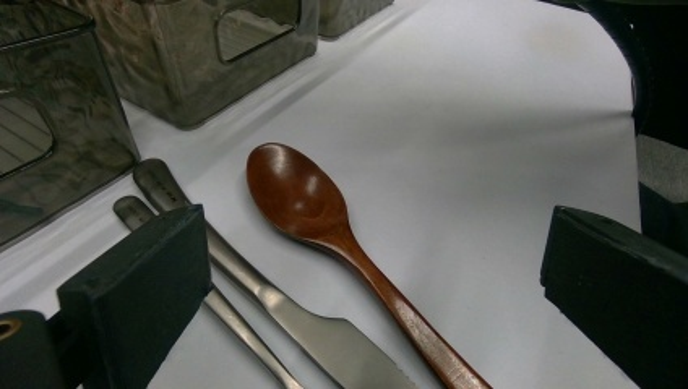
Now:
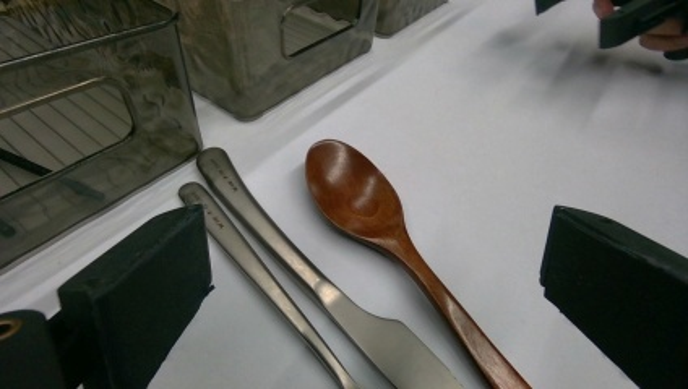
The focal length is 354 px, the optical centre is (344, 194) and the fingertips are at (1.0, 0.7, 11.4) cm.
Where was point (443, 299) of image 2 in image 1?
[388, 293]
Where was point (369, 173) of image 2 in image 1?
[312, 174]
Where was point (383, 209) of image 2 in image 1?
[328, 209]
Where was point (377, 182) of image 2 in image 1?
[320, 182]
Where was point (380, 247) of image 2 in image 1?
[325, 247]
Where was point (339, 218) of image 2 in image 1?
[284, 221]
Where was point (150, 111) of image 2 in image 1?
[75, 123]
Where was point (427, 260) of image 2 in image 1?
[371, 255]
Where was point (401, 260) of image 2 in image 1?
[345, 258]
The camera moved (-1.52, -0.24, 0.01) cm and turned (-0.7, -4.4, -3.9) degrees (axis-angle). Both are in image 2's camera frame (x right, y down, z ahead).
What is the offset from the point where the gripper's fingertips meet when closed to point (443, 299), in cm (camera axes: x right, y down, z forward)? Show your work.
Match in image 1: (388, 293)
Lens distortion: small
Without the rotation = (388, 293) rotated by (0.7, 4.4, 3.9) degrees = (409, 293)
Shift in x = 409 - 443 = -34 px
Pixels from centre = 409 - 344 = 65 px
Depth = (focal length * move right - pixels from centre * move ahead) / shift = (354 * (-1.52) - 65 * 0.01) / (-34) = (-538.08 - 0.65) / (-34) = -538.73 / (-34) = 15.8 cm
Right of the camera = (x - centre x) * depth / focal length = (443 - 344) * 15.8 / 354 = 4.4 cm
Down from the camera = (y - centre y) * depth / focal length = (299 - 194) * 15.8 / 354 = 4.7 cm
Offset = (right, down, depth) - fingertips = (4.4, 4.7, 15.8) - (1.0, 0.7, 11.4) = (3.4, 4.0, 4.4) cm
Between the fingers? no
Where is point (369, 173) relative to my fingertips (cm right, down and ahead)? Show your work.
Match in image 1: (312, 174)
Lens distortion: small
Without the rotation = (312, 174) rotated by (0.7, 4.4, 3.9) degrees = (341, 169)
Shift in x = 341 - 369 = -28 px
Pixels from centre = 341 - 344 = -3 px
Depth = (focal length * move right - pixels from centre * move ahead) / shift = (354 * (-1.52) - (-3) * 0.01) / (-28) = (-538.08 - (-0.03)) / (-28) = -538.05 / (-28) = 19.2 cm
Right of the camera = (x - centre x) * depth / focal length = (369 - 344) * 19.2 / 354 = 1.4 cm
Down from the camera = (y - centre y) * depth / focal length = (173 - 194) * 19.2 / 354 = -1.1 cm
Offset = (right, down, depth) - fingertips = (1.4, -1.1, 19.2) - (1.0, 0.7, 11.4) = (0.4, -1.8, 7.8) cm
Between the fingers? no
